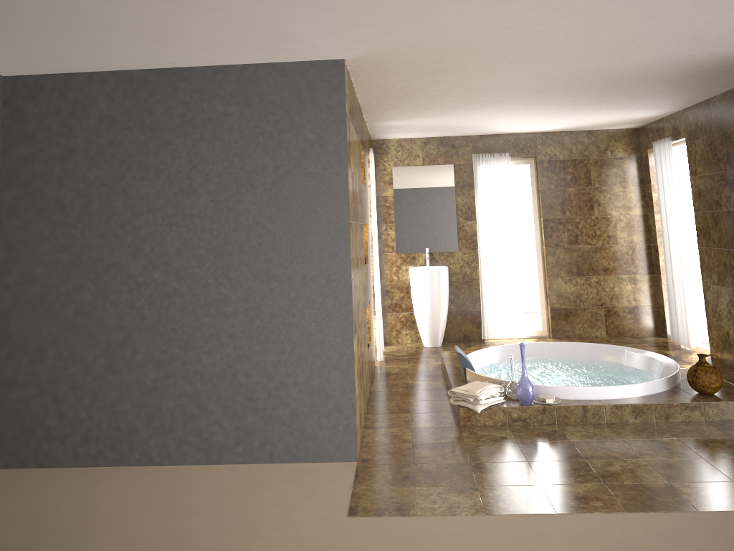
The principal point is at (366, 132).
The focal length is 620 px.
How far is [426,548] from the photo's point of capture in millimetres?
2696

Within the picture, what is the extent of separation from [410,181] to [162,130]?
4.17 metres

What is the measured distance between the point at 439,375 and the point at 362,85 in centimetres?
289

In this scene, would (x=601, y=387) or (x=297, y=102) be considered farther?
(x=601, y=387)

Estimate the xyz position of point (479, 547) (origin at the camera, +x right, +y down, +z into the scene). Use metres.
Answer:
(0.49, 1.80, 2.69)

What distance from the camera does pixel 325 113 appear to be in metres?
4.06

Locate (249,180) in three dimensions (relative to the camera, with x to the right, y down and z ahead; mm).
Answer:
(-760, 308, 4019)

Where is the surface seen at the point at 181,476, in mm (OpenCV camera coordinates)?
(-1078, 1998, 3603)

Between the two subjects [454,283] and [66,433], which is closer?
[66,433]

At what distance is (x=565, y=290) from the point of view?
748 cm

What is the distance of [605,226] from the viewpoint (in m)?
7.57

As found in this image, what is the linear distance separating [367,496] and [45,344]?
2228mm

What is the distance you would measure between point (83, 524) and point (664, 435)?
344cm

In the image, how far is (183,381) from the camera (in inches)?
152

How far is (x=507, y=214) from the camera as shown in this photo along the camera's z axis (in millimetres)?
7616

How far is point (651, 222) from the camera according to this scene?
7470mm

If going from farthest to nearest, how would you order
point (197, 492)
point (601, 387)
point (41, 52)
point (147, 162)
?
point (601, 387)
point (147, 162)
point (41, 52)
point (197, 492)

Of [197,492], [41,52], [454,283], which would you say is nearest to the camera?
[197,492]

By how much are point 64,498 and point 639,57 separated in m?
4.46

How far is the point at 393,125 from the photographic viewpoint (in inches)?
271

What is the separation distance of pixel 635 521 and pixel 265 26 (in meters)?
3.03

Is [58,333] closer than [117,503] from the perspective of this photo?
No

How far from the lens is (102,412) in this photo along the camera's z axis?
12.6 ft
